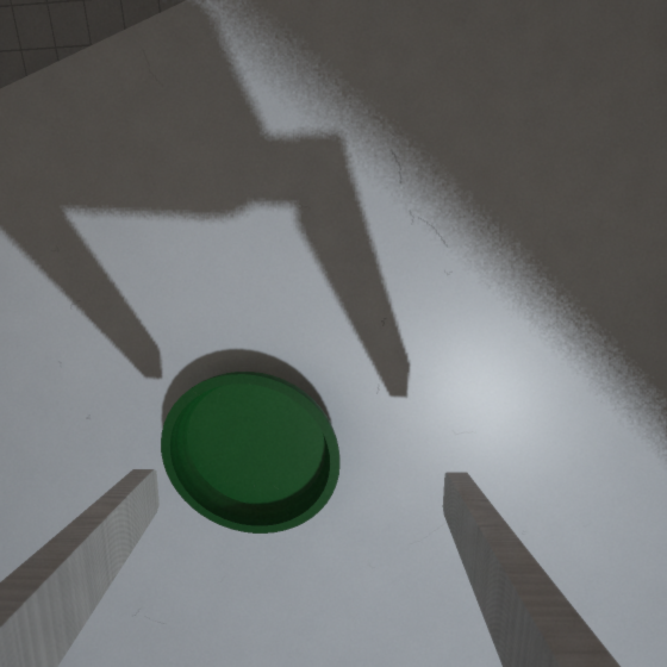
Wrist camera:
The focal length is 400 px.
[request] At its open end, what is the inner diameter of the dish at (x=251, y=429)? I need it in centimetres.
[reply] Around 6.4 centimeters.
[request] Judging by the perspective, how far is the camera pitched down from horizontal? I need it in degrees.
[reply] Around 73 degrees.
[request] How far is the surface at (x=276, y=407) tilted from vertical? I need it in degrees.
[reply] Around 90 degrees.
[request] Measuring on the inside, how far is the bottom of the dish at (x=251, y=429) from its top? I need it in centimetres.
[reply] Around 0.9 centimeters.
